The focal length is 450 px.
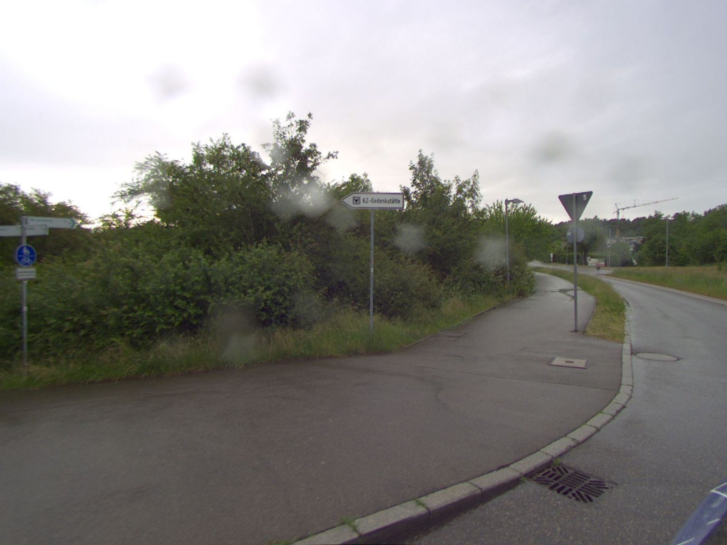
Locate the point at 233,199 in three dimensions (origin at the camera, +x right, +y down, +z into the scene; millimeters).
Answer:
(-3577, -1933, 12363)

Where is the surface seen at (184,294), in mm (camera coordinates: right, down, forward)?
(-3789, 438, 9568)

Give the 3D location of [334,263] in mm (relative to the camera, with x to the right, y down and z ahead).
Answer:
(-907, -275, 13811)

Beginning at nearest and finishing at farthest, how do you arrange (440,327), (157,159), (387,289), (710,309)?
(387,289)
(440,327)
(157,159)
(710,309)

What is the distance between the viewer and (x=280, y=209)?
13367 mm

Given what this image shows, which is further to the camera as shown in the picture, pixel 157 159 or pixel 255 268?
pixel 157 159

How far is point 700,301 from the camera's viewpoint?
20.2 metres

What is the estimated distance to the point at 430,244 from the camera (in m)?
17.5

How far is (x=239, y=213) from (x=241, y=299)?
475 centimetres

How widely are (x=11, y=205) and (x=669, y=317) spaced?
20716 mm

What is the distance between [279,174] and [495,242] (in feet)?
47.7

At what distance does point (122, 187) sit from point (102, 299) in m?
7.12

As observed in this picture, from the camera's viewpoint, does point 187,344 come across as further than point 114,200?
No

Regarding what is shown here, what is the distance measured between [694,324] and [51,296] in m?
16.1

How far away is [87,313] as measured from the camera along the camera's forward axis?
930 centimetres

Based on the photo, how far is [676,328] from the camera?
38.7 feet

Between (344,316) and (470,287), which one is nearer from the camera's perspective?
(344,316)

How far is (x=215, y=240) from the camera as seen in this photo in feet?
43.0

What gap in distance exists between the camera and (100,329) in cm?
924

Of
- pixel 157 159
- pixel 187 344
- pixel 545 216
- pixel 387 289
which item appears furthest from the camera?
pixel 545 216

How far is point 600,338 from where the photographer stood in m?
9.64

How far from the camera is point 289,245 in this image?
1307 cm

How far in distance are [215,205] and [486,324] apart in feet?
26.5
